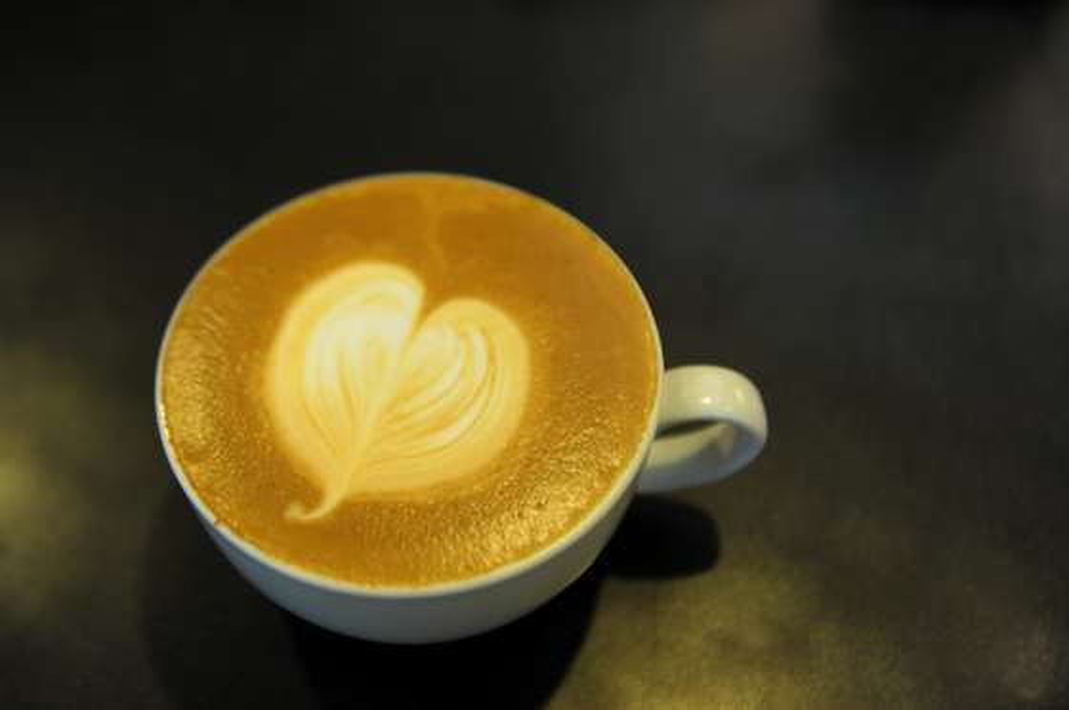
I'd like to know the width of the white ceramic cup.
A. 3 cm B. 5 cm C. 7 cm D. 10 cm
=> D. 10 cm
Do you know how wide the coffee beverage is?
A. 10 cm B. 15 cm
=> A. 10 cm
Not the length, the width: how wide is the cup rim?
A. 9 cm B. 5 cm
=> A. 9 cm
